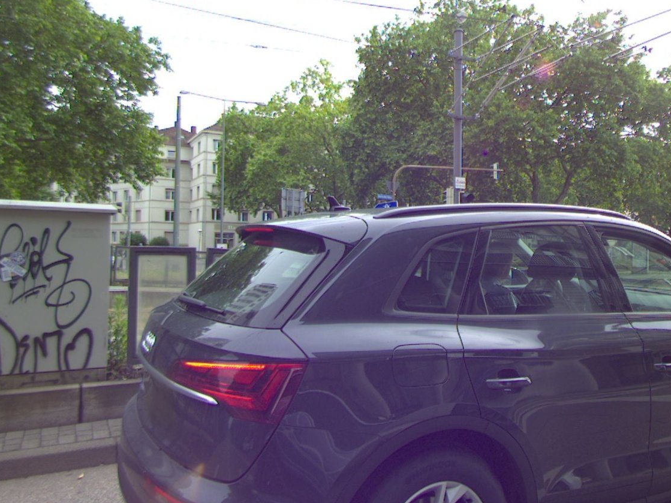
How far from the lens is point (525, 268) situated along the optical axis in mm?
2864

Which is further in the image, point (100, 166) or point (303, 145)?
point (303, 145)

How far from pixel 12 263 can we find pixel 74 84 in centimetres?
3102

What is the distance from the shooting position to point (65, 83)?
3125 cm

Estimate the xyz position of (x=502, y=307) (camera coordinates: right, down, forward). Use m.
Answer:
(0.98, 0.32, 3.34)

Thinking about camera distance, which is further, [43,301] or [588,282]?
[43,301]

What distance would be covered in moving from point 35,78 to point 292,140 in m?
27.4

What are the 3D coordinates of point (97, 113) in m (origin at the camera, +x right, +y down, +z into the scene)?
(-12.17, -6.91, 32.12)

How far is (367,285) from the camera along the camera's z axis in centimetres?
220

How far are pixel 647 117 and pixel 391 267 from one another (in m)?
46.6

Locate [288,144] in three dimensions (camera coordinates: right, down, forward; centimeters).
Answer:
(-429, -981, 5700)

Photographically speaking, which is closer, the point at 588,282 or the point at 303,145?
the point at 588,282

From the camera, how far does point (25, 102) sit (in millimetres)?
30318

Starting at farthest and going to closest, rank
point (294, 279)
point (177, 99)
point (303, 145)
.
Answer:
point (303, 145) → point (177, 99) → point (294, 279)

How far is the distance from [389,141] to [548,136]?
45.4ft

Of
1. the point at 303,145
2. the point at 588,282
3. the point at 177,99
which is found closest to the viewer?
the point at 588,282

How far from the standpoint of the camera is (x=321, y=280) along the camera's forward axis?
2.13 meters

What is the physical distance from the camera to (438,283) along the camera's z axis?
2239 millimetres

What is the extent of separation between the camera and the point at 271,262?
319cm

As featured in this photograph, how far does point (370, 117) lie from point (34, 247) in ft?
153

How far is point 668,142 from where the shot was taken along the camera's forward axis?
130ft

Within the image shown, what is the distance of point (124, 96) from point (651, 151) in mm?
34901

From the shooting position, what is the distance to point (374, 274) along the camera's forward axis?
2210mm
